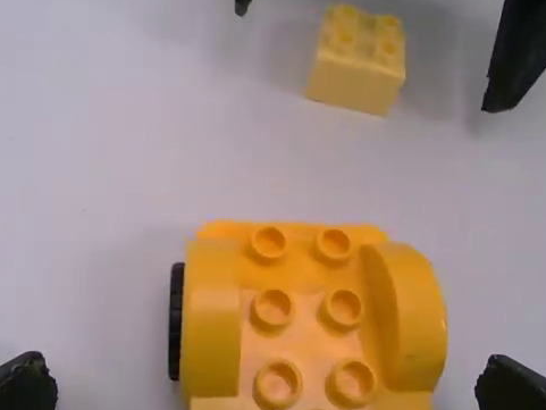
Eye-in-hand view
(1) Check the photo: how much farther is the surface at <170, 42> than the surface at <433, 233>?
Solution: Roughly 3.1 cm.
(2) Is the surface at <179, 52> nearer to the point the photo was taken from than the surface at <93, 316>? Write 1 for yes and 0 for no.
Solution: 0
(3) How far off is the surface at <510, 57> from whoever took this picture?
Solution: 16.0 cm.
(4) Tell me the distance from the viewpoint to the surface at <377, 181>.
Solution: It's about 15.4 cm away.
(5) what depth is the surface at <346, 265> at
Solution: Around 10.9 cm.
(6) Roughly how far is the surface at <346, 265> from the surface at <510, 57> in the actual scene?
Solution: They're about 10.7 cm apart.
